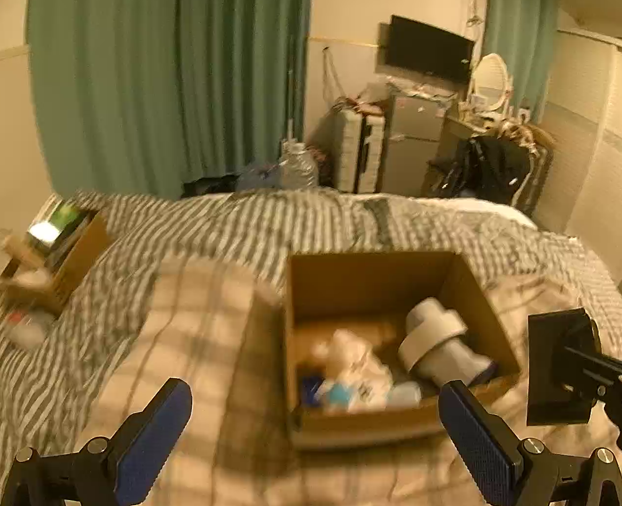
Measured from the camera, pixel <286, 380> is 28.5 centimetres away.
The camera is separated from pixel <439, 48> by 166.1 centimetres.
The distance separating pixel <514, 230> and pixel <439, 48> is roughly 188.0 centimetres.
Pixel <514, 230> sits 55.9 centimetres from the camera.
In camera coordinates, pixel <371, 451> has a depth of 23.5 centimetres.
